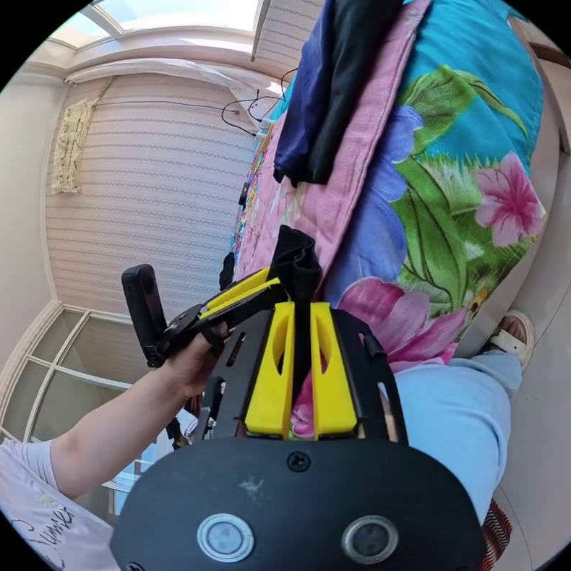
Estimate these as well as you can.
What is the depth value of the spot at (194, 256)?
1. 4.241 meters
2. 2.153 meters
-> 2. 2.153 meters
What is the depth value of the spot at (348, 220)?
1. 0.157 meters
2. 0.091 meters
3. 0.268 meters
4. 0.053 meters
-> 1. 0.157 meters
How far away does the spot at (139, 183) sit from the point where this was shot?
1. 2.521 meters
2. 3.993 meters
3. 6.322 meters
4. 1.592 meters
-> 4. 1.592 meters
